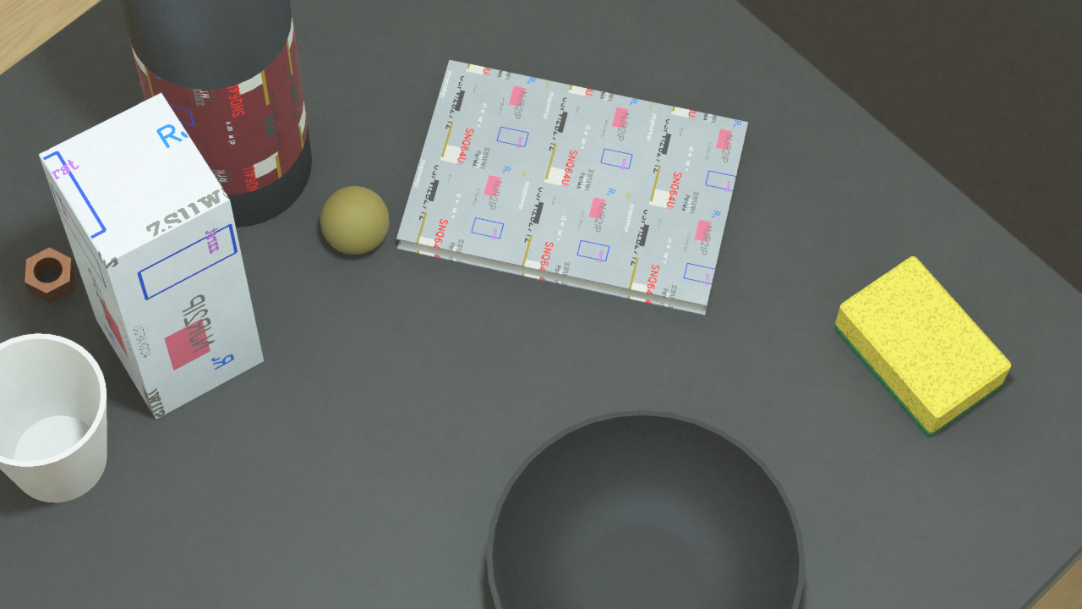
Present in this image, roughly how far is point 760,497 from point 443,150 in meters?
0.29

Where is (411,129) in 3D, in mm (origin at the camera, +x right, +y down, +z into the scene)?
(-78, -105, 1424)

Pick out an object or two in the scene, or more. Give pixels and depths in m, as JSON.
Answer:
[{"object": "sponge", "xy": [921, 346], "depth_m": 1.331}, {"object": "nut", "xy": [44, 264], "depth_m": 1.372}]

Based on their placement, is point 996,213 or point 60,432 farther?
point 996,213

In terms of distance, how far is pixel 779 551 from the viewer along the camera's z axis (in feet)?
4.20

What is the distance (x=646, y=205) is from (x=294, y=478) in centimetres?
26.1

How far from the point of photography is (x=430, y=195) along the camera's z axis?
138.9 cm

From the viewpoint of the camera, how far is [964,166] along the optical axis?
1935 millimetres

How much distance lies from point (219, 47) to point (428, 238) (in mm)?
208

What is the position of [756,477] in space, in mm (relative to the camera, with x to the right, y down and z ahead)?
(118, 94, 1289)

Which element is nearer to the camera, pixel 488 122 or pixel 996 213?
pixel 488 122

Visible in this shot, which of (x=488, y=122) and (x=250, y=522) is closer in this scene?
(x=250, y=522)

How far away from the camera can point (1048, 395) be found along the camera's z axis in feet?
4.44

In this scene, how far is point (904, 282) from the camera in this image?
1.35 metres

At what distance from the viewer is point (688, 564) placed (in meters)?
1.30

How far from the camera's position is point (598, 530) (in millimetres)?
1308

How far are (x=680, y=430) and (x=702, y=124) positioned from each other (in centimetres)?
21.1

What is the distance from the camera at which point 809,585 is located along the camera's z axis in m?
1.30
